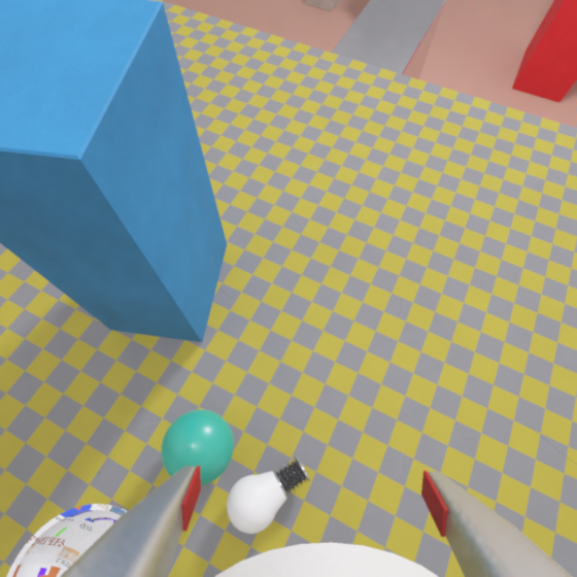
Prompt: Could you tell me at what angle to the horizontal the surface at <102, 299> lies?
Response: 90 degrees.

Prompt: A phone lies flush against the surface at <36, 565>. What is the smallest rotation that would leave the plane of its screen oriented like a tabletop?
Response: 57 degrees.

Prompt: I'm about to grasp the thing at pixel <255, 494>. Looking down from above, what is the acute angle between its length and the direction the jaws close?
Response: 33 degrees.

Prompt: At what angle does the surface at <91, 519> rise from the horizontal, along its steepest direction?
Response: 53 degrees.

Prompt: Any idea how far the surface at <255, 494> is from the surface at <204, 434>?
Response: 4.4cm.

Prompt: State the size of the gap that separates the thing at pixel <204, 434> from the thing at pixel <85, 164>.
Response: 5.2cm.

